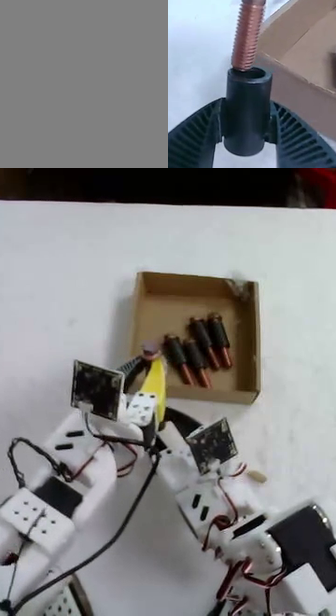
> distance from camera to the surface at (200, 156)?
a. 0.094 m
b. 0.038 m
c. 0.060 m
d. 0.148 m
a
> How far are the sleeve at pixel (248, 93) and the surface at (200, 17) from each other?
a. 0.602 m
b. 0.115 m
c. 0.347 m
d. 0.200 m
d
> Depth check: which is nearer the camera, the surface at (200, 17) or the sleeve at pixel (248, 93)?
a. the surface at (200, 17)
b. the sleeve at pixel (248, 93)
b
